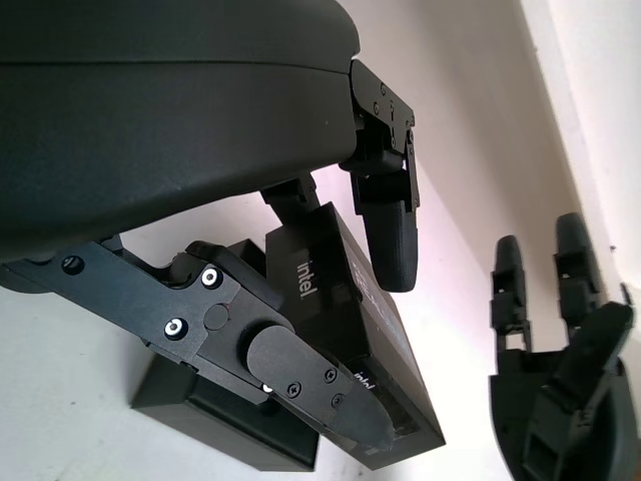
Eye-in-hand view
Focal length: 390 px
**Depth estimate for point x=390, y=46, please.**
20.9 inches

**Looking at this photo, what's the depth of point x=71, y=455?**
5.7 inches

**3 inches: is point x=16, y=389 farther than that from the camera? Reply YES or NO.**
YES

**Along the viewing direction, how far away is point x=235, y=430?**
6.2 inches

